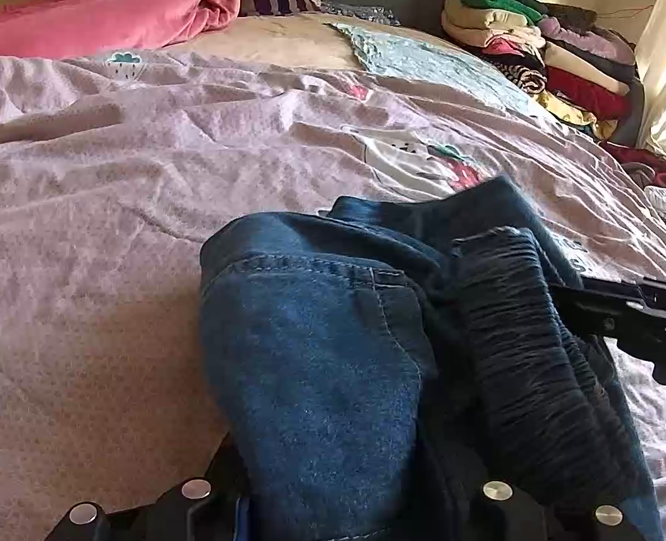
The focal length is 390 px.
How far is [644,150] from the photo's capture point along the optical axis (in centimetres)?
129.6

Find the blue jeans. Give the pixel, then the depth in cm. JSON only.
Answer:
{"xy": [336, 385], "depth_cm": 10.2}

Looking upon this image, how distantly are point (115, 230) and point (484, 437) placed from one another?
0.209 m

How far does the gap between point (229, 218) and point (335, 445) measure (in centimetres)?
16.5

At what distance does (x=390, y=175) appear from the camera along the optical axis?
30.2cm

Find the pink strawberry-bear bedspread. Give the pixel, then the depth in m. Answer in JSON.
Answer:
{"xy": [52, 258], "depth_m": 0.176}

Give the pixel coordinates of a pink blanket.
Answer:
(127, 12)

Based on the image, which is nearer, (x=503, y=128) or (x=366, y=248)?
(x=366, y=248)

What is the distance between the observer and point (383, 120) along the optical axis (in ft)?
1.248

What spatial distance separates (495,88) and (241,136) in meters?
0.840

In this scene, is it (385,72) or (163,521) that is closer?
(163,521)

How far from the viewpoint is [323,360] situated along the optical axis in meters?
0.108

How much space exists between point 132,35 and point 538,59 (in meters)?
1.550

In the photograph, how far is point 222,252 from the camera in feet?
0.480

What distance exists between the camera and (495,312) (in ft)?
0.406

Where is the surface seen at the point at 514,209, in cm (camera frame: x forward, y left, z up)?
(19.0, -9.5, 3.5)

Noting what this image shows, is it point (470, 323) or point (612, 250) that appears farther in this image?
point (612, 250)

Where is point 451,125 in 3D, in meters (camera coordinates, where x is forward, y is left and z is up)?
(0.470, -0.152, 0.194)

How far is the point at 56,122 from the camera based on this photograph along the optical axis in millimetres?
263

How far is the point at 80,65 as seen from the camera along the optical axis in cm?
34.0
